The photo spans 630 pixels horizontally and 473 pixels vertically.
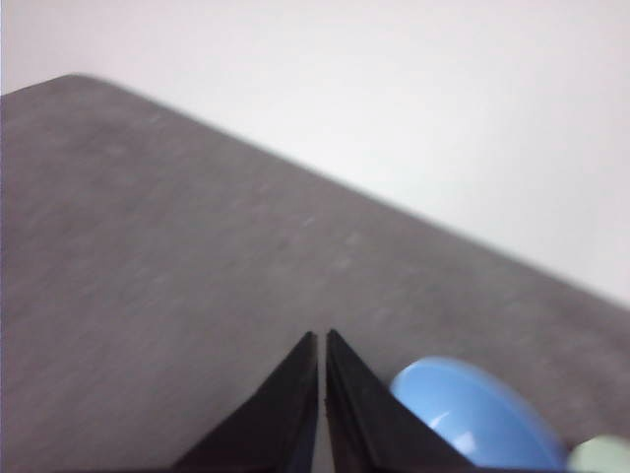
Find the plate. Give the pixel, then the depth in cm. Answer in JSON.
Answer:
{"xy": [602, 455], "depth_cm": 39.8}

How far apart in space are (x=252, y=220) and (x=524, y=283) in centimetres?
48.6

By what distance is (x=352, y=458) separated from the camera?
0.269ft

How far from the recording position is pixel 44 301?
0.967 feet

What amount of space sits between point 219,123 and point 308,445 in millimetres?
657

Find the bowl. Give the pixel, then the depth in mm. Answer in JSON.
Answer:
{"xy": [472, 413], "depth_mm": 344}

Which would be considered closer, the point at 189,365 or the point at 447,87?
the point at 189,365

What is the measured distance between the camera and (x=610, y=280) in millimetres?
879

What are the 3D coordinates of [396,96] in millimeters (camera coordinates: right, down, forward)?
(113, -217, 689)

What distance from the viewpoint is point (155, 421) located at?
259 mm

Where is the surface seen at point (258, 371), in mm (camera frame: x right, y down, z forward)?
(-47, 98, 327)

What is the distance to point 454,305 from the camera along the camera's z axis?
22.05 inches

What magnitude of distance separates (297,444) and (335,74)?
64.8cm

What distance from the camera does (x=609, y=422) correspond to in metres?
0.492

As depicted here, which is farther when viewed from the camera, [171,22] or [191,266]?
[171,22]

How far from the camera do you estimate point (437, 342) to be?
47.3 centimetres

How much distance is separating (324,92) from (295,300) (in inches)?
15.09

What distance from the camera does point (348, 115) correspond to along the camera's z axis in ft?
2.300

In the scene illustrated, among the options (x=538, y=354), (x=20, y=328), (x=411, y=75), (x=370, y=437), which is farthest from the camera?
(x=411, y=75)
